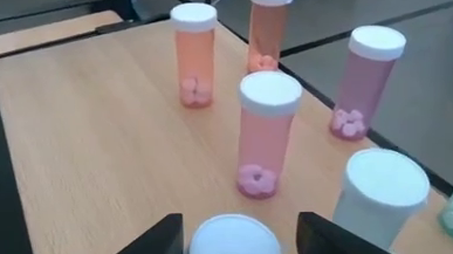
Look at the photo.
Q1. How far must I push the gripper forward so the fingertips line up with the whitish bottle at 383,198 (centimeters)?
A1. Approx. 0.9 centimeters.

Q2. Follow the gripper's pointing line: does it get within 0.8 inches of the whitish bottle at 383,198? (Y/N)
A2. N.

